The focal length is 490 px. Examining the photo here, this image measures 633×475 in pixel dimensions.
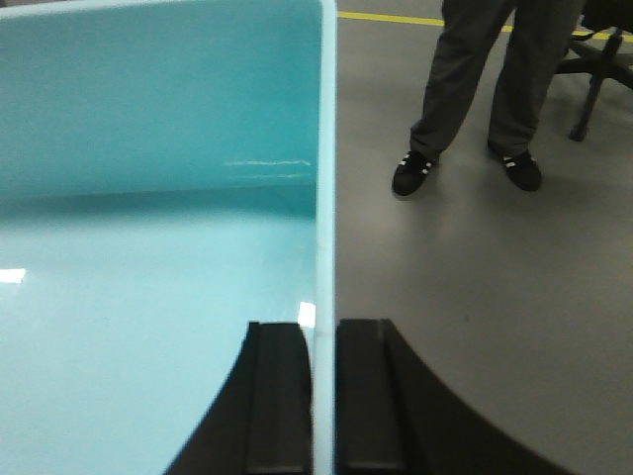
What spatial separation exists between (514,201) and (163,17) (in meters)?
1.420

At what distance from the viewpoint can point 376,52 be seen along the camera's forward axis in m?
2.242

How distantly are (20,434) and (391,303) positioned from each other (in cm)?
117.1

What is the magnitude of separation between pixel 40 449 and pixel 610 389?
4.208 feet

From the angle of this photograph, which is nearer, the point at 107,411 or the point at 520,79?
the point at 107,411

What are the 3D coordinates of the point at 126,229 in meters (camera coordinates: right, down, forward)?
(-0.092, 0.004, 0.238)

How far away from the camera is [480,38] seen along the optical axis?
129.1 cm

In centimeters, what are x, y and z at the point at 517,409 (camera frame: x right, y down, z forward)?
(46.4, 43.4, 114.1)

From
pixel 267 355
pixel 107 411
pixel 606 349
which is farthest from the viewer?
pixel 606 349

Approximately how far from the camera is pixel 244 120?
248mm

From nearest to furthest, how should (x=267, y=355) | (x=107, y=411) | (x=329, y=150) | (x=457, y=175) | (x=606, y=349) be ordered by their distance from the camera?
(x=267, y=355) → (x=329, y=150) → (x=107, y=411) → (x=606, y=349) → (x=457, y=175)

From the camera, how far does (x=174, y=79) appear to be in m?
0.246

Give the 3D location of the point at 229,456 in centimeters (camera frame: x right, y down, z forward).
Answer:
(-1.3, 3.5, 7.3)

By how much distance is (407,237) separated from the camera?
145.7 cm

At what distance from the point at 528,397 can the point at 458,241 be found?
17.61 inches

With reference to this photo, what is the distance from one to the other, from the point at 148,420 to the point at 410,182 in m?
1.409

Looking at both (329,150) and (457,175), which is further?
(457,175)

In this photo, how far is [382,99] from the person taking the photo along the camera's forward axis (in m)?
1.992

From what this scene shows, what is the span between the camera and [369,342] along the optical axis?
0.104 m

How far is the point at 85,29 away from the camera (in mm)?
231

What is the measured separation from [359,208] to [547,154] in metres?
0.647

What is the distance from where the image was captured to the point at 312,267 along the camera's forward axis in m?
0.238
